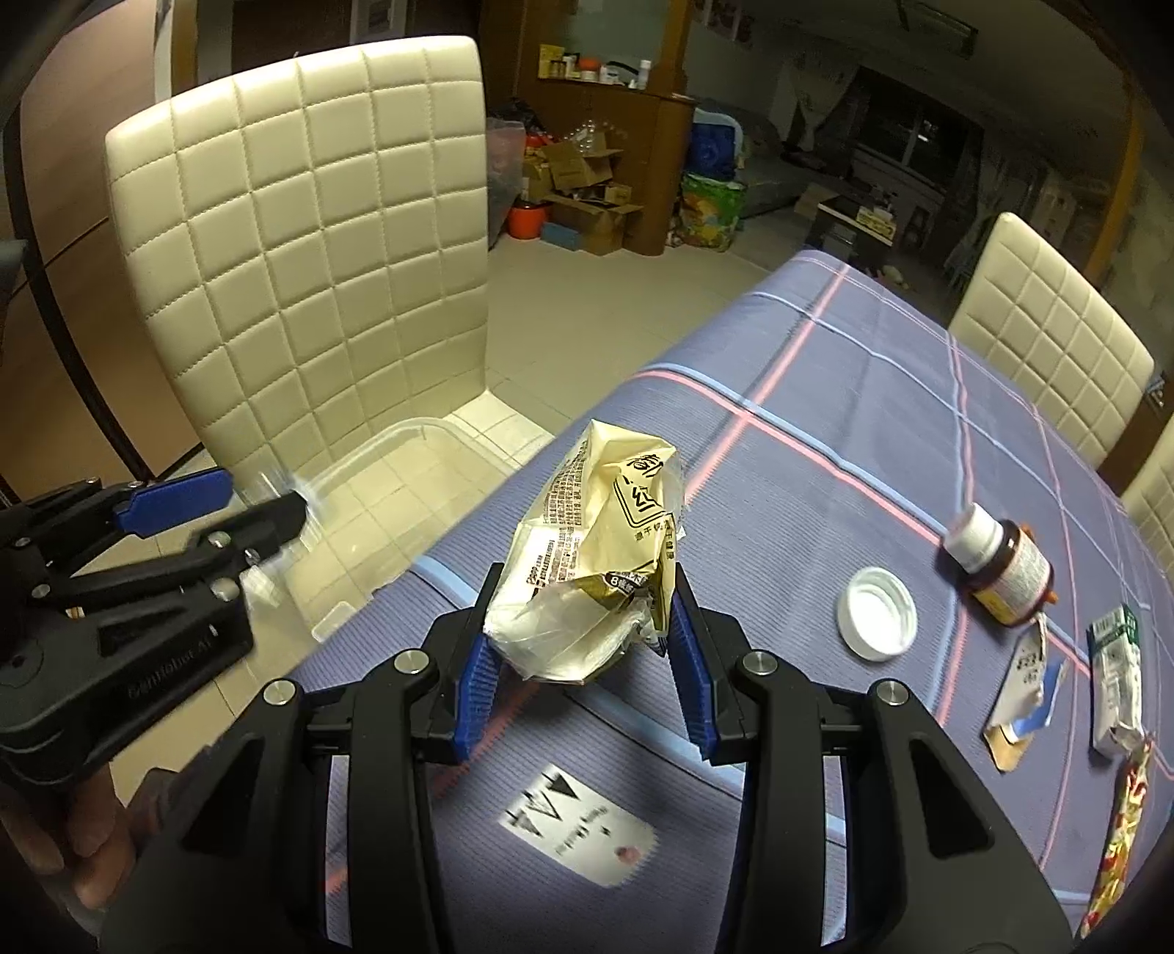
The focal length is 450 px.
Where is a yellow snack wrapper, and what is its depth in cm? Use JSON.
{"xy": [588, 574], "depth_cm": 9.5}
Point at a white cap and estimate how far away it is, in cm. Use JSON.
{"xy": [874, 610], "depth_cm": 15.7}
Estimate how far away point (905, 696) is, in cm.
5.9
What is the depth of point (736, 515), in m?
0.190
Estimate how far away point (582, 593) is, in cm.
9.4
